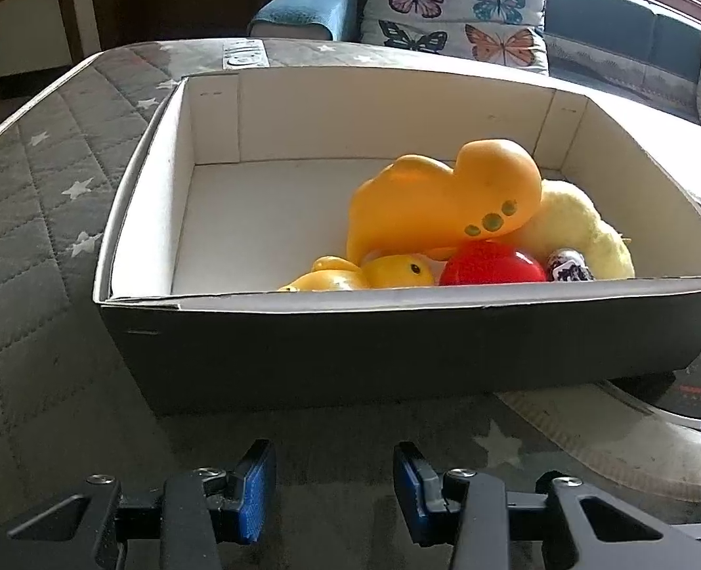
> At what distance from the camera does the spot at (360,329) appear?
14.9 cm from the camera.
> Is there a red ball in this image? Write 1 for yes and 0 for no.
1
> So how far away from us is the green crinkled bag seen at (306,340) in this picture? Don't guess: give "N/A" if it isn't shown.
N/A
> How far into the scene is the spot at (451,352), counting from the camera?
It's roughly 16.7 cm from the lens.
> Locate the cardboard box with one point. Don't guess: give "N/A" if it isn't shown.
(419,346)
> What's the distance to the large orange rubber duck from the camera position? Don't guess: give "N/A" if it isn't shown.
Looks like 20.5 cm.
